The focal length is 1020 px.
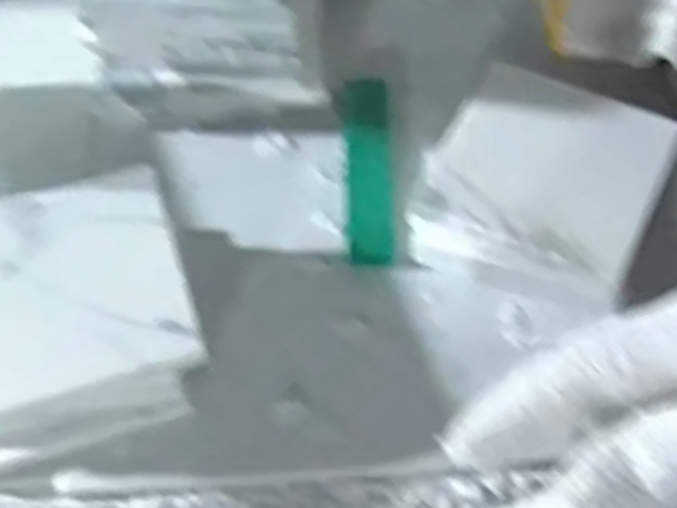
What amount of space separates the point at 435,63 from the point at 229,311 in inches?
8.93

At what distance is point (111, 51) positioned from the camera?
505mm

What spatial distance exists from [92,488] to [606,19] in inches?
13.70

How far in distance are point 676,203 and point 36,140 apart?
336 mm

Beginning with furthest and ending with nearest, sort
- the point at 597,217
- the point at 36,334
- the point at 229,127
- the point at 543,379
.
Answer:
1. the point at 229,127
2. the point at 597,217
3. the point at 36,334
4. the point at 543,379

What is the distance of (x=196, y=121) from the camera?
543mm

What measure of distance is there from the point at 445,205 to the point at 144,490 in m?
0.184

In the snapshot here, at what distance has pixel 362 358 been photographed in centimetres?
47.4

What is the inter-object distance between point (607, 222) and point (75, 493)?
265 millimetres

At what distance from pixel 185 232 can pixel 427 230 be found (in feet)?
0.405

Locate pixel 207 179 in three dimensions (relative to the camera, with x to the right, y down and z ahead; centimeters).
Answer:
(-6.8, -3.8, 52.9)

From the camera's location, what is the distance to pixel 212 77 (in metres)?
0.511

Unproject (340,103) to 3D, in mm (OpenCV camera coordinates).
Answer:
(1, -81, 543)

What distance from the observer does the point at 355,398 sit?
465mm

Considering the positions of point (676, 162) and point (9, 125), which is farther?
point (9, 125)

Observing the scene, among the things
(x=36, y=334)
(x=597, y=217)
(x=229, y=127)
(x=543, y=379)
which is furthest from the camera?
(x=229, y=127)

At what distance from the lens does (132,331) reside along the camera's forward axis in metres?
0.414

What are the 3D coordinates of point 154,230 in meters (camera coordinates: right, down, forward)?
(-0.078, -0.010, 0.435)

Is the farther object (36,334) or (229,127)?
(229,127)

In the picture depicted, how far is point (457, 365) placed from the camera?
471 millimetres

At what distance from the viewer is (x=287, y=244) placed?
19.93 inches

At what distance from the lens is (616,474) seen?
29.1 centimetres
